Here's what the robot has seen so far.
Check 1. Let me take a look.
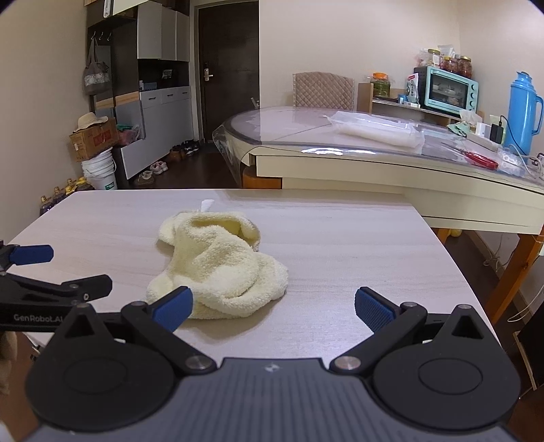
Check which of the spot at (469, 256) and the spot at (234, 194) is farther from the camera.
spot at (469, 256)

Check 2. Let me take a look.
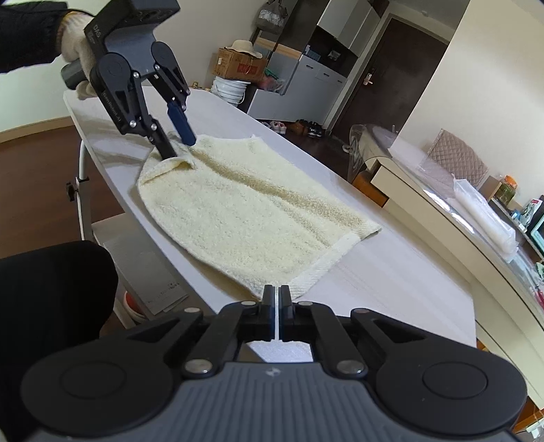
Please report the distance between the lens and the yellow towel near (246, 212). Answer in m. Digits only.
0.27

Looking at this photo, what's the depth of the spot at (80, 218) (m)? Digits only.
0.45

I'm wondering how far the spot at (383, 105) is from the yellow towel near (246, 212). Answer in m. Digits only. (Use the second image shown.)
3.50

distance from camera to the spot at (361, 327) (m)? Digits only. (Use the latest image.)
0.07

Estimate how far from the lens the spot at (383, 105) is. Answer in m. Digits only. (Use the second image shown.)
3.01

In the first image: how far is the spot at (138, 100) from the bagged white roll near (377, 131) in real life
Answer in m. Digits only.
2.42

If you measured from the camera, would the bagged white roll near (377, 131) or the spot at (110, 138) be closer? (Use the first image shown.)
bagged white roll near (377, 131)

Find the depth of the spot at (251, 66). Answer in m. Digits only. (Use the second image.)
1.93

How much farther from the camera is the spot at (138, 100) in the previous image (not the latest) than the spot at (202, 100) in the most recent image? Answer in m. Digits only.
1.45

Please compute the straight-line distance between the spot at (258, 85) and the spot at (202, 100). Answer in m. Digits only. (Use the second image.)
1.89

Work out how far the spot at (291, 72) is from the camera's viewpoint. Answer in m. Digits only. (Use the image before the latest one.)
1.61

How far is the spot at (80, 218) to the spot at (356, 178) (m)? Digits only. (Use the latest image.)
0.60

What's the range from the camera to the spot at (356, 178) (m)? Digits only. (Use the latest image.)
0.50

